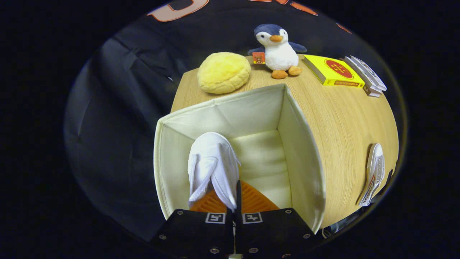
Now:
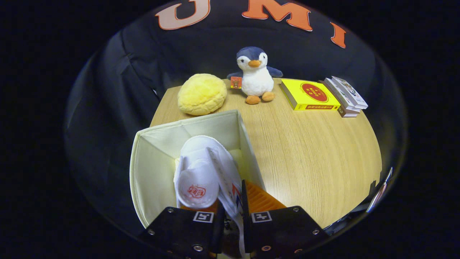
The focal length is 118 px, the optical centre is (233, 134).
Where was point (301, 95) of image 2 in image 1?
[328, 71]
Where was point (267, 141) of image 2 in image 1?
hidden
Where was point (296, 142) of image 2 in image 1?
[330, 119]
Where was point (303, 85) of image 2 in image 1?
[327, 61]
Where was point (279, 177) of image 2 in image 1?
hidden
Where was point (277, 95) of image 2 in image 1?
[303, 69]
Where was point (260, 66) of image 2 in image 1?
[281, 40]
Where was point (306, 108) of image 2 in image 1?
[334, 83]
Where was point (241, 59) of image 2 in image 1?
[261, 34]
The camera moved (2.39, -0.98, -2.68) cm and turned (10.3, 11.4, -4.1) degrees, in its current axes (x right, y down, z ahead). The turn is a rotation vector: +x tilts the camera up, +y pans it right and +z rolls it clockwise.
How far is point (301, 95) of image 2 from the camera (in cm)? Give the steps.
In image 1: (328, 71)
Lens distortion: too large to triangulate
Depth ≈ 37.0 cm
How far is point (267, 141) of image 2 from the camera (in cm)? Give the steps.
In image 1: hidden, so can't triangulate
Depth ≈ 32.2 cm
